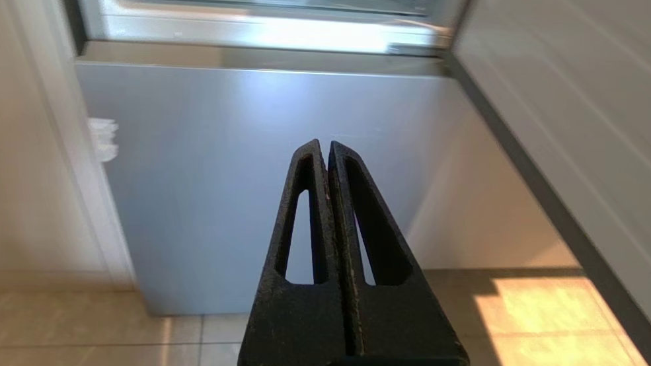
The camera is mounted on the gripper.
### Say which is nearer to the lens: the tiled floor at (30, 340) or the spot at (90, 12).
Should be the spot at (90, 12).

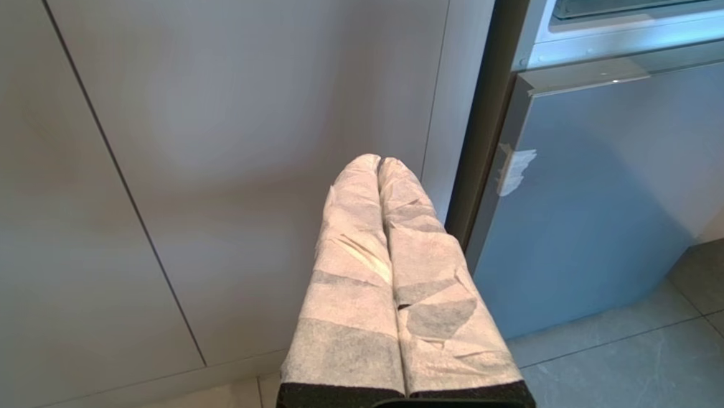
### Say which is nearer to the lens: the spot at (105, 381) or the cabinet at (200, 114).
Should be the cabinet at (200, 114).

